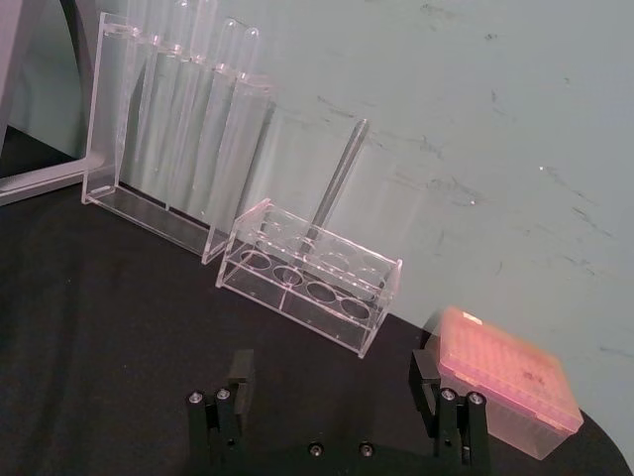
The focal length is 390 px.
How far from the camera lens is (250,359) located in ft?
0.503

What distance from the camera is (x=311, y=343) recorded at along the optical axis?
0.350 m

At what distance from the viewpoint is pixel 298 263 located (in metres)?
0.435

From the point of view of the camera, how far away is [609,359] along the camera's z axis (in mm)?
384

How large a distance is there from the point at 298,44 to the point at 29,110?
14.50 inches

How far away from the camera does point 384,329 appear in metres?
0.406

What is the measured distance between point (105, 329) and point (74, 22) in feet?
0.943

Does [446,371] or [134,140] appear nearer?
[446,371]

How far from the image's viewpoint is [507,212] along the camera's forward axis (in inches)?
14.25

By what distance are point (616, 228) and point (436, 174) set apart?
0.162 metres

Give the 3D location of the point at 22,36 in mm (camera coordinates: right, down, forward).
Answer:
(-237, -164, 315)

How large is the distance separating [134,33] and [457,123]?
0.303 metres

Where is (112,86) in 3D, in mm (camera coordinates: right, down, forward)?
(-195, -146, 374)

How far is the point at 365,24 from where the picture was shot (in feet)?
1.114

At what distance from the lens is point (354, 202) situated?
1.323ft

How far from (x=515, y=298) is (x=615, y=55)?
22.4 centimetres

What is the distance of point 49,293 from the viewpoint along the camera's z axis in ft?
0.971

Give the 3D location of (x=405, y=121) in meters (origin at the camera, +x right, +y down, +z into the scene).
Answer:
(0.084, -0.108, 0.359)

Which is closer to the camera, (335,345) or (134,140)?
(335,345)

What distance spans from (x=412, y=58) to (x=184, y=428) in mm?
338

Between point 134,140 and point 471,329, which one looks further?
point 134,140
